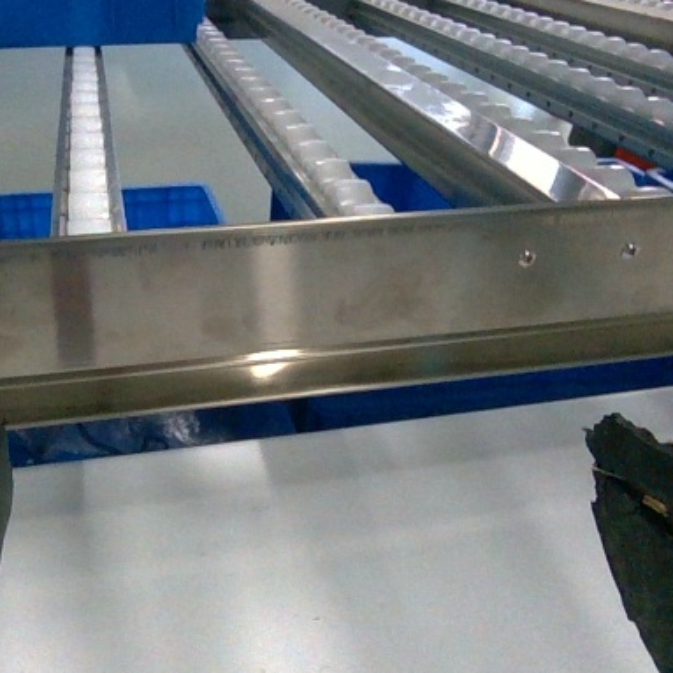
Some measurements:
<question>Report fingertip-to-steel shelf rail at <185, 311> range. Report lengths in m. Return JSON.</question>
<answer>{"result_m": 0.212}</answer>
